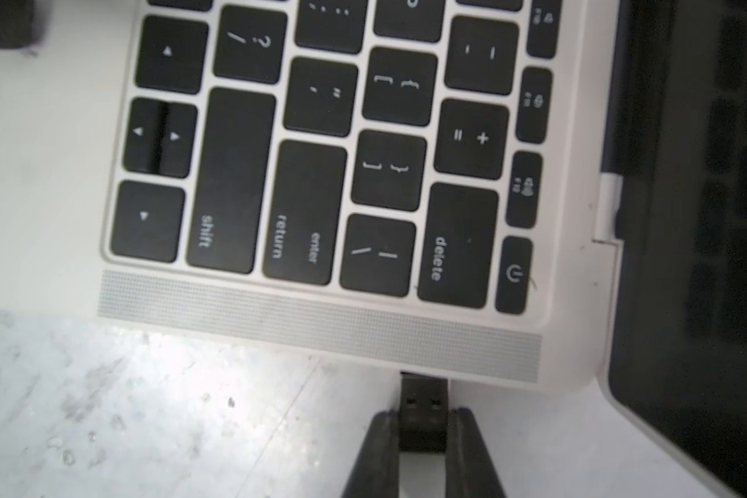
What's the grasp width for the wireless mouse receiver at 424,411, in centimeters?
1.2 centimeters

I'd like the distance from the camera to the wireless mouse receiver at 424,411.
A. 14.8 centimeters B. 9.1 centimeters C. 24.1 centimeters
B

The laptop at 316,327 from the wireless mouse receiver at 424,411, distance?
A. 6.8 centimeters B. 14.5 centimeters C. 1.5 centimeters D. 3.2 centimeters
D

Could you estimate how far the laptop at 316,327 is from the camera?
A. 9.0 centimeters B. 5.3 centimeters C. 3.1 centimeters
A

